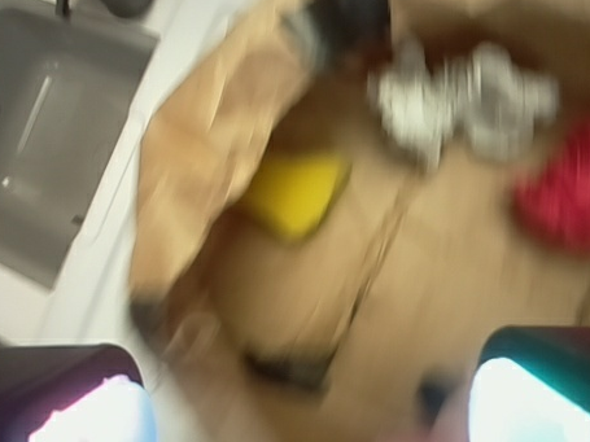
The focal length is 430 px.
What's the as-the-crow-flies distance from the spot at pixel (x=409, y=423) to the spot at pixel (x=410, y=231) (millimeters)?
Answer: They're about 97 millimetres apart.
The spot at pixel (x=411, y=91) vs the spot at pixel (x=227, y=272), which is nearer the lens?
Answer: That's the spot at pixel (x=411, y=91).
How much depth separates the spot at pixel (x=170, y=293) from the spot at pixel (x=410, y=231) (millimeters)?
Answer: Depth difference is 105 millimetres.
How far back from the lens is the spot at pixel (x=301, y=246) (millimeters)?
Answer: I'd estimate 227 millimetres.
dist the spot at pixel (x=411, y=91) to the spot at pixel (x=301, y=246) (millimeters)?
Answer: Around 94 millimetres, point to point.
